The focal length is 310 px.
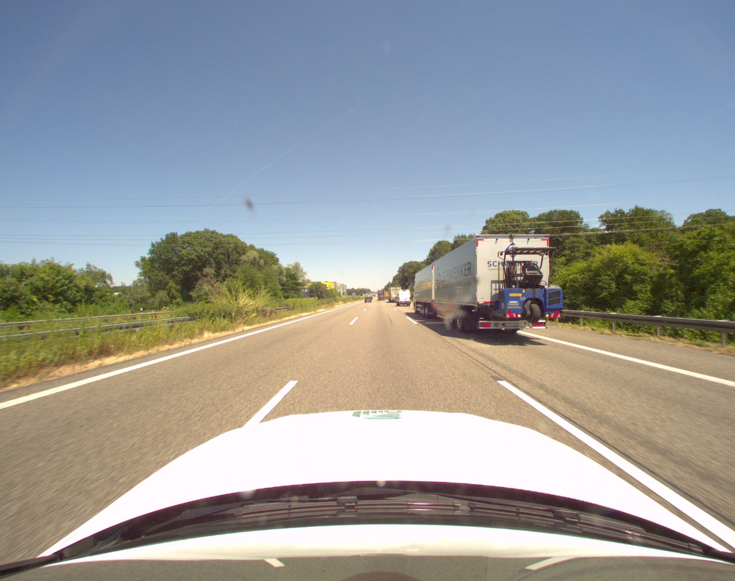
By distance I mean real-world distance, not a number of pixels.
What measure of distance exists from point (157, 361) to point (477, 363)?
301 inches

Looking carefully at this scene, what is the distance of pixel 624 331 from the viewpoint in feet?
39.8

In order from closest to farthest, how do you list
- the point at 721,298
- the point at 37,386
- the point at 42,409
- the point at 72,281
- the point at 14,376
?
the point at 42,409
the point at 37,386
the point at 14,376
the point at 721,298
the point at 72,281

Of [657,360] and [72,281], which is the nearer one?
[657,360]

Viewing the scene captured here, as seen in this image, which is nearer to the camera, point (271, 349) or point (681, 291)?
point (271, 349)

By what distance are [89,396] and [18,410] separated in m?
0.74

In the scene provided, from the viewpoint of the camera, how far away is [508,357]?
742 centimetres

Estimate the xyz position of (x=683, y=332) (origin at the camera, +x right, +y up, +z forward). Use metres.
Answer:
(12.28, -1.60, 11.67)

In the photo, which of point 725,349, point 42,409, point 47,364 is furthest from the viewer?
point 725,349

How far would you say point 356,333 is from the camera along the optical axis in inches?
506

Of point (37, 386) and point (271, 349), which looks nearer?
point (37, 386)

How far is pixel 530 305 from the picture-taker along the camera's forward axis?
8.06m

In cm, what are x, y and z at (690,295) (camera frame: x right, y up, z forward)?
(1335, -21, 1242)

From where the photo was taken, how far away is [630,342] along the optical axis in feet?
31.5

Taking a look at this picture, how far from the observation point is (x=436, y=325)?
15705mm

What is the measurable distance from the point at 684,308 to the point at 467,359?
456 inches

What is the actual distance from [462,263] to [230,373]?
915cm

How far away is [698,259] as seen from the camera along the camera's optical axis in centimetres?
1227

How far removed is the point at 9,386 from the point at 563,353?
11.8 m

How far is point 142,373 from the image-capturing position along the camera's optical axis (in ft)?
21.3

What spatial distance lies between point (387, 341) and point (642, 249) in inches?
610

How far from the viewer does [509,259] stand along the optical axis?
9.45 m

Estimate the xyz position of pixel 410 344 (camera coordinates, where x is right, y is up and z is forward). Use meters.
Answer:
(1.39, -1.72, 9.87)
